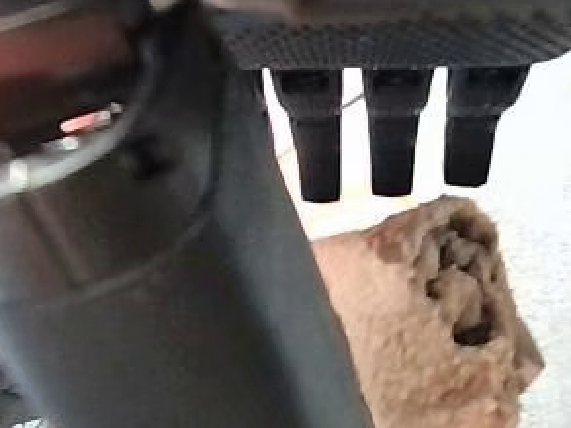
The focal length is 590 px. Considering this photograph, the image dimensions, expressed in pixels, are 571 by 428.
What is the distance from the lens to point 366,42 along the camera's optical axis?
7.7 centimetres

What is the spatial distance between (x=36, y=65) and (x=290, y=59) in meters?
0.036

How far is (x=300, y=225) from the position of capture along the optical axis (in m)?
0.077

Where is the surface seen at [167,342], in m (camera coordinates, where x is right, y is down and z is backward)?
(-0.012, 0.013, -0.061)

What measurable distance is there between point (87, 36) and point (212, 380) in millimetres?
37

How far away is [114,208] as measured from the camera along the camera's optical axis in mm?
54

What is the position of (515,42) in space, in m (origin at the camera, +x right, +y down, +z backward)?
(0.030, -0.022, -0.074)

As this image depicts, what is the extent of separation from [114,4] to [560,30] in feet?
0.165

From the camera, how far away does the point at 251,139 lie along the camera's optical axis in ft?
0.211

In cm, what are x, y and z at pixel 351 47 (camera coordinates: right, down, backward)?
(0.9, -2.2, -7.8)

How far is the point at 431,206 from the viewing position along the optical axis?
163 millimetres

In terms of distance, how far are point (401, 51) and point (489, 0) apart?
0.023 m

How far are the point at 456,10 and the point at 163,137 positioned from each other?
3.1 centimetres

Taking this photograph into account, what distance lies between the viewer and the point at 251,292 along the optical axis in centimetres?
6.4

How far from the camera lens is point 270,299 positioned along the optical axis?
0.067m

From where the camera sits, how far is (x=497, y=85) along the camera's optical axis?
11.4 centimetres

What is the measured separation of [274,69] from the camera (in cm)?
9.4
